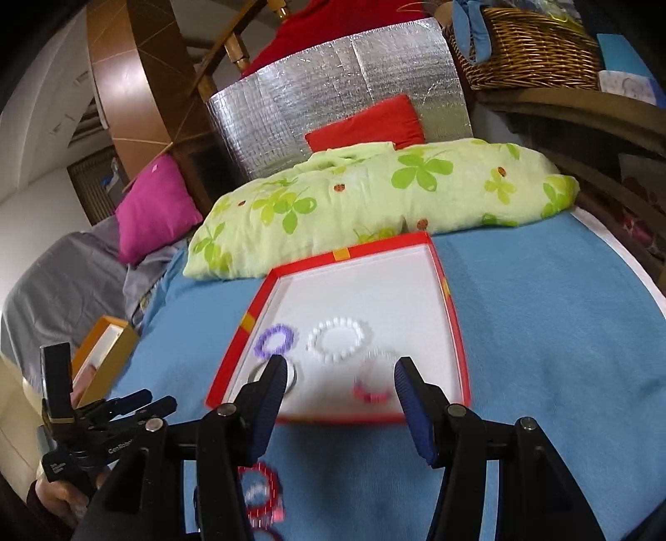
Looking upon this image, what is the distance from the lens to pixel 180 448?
60 millimetres

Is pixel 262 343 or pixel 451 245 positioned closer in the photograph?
pixel 262 343

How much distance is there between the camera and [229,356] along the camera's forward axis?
30.0 cm

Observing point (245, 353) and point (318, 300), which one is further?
point (318, 300)

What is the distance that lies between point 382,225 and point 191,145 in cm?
95.0

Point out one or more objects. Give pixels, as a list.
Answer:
- wicker basket (537, 54)

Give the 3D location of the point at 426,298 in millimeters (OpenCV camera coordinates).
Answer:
(105, 5, 291)

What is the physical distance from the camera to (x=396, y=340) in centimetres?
26.0

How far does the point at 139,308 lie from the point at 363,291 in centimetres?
69.1

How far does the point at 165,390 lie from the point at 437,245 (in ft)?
1.630

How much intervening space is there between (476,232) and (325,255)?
0.254 metres

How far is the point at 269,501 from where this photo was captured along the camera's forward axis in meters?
0.161

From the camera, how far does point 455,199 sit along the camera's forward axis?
34.1 centimetres

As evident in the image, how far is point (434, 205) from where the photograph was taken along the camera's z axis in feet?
1.148

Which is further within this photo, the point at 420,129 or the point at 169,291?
the point at 420,129

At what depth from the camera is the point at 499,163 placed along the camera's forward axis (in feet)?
1.073

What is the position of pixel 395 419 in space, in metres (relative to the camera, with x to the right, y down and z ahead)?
(0.046, 0.100, 0.182)

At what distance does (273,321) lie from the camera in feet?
1.176
